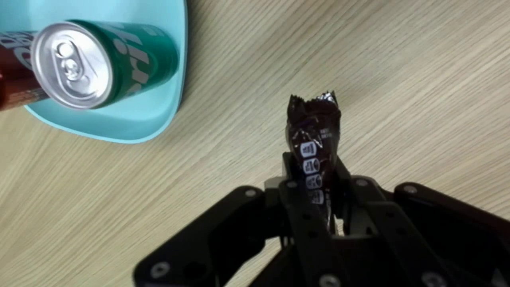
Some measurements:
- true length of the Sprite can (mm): 105
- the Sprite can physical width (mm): 56
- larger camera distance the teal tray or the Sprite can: teal tray
